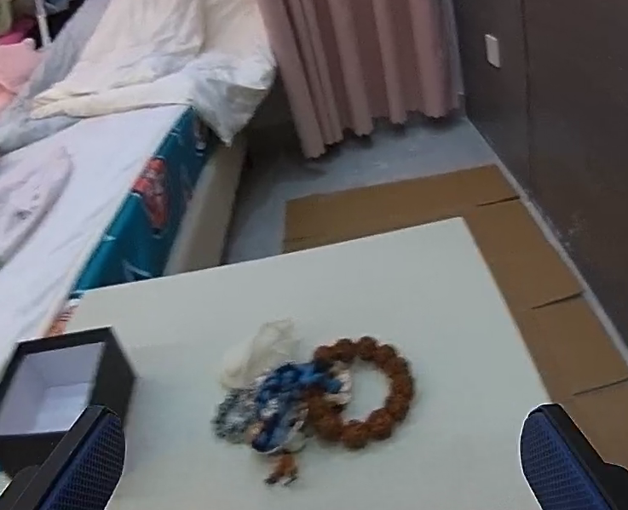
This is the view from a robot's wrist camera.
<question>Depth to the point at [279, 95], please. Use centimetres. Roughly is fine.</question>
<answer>Roughly 194 centimetres from the viewpoint.</answer>
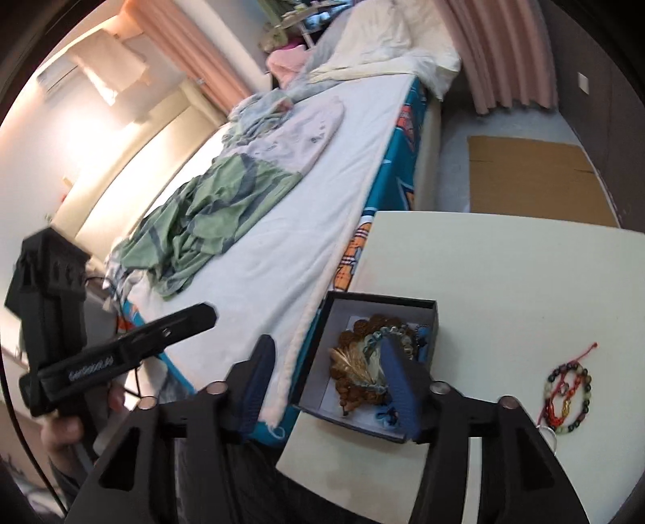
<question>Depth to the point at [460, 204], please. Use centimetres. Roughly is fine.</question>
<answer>Roughly 83 centimetres from the viewpoint.</answer>
